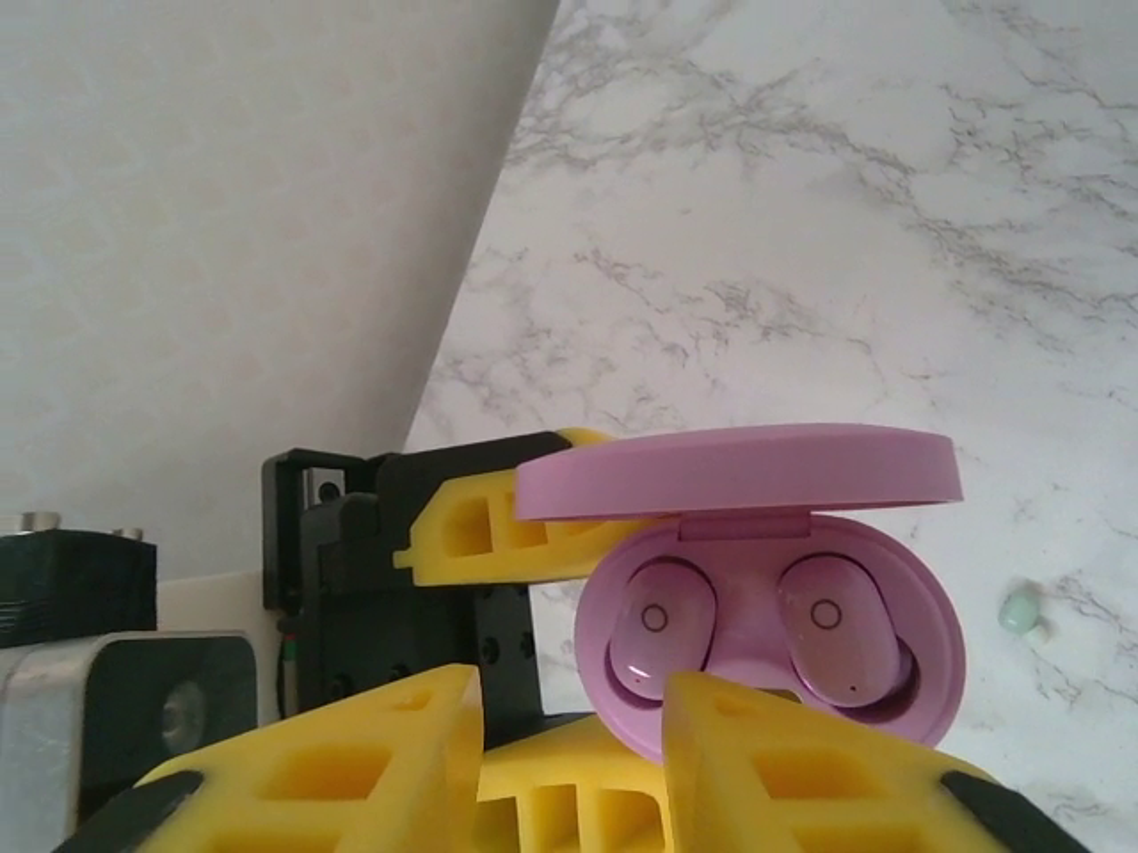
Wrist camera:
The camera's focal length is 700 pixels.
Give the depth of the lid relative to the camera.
0.076 m

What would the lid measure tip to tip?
0.054 m

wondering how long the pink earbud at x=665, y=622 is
0.022 m

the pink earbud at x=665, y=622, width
0.015 m

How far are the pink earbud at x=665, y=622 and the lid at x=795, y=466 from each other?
0.044 m

